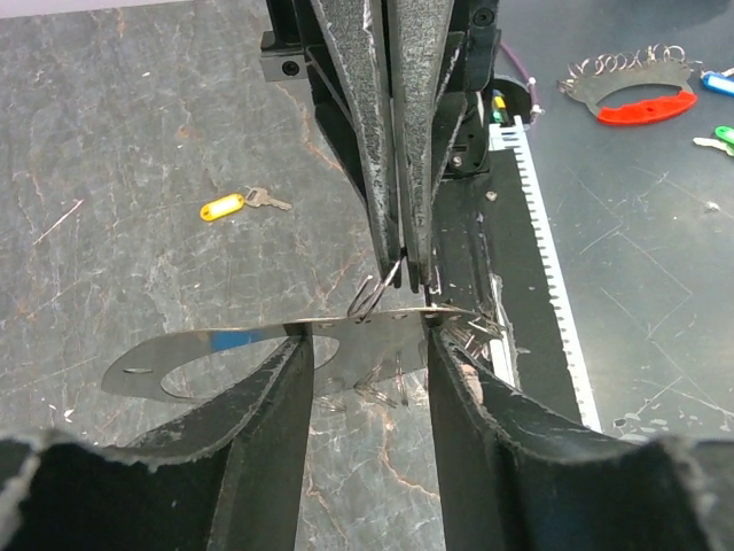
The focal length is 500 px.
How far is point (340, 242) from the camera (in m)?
0.506
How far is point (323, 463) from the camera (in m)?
0.410
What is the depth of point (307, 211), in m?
0.525
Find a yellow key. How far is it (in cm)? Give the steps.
Location: (226, 206)
Edge pixels: (201, 215), (244, 198)
Span in pixels = √((244 - 201)² + (215 - 198)²) = 46 px
Real span ≈ 4.9 cm
Depth = focal length × real span / span in pixels = 500 × 4.9 / 46 = 53.3 cm
